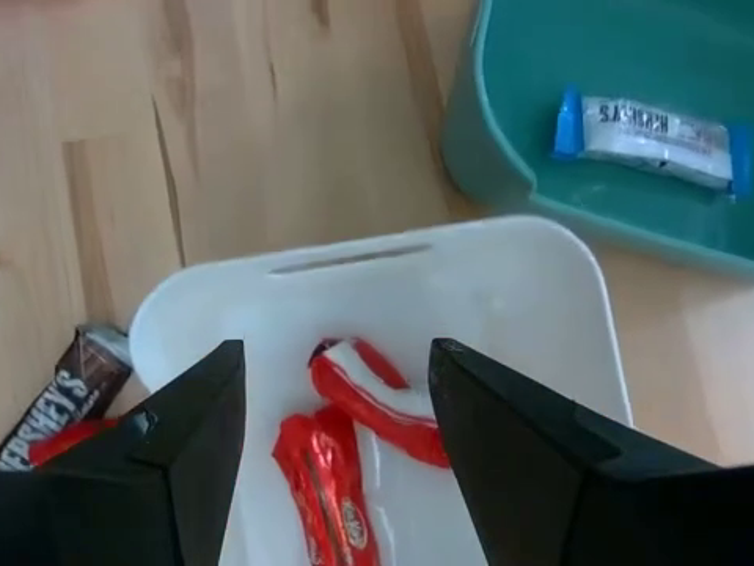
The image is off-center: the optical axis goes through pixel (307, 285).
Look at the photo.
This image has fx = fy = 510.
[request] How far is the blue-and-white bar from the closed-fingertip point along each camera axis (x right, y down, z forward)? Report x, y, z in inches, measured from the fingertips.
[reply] (5.4, -3.2, 4.1)
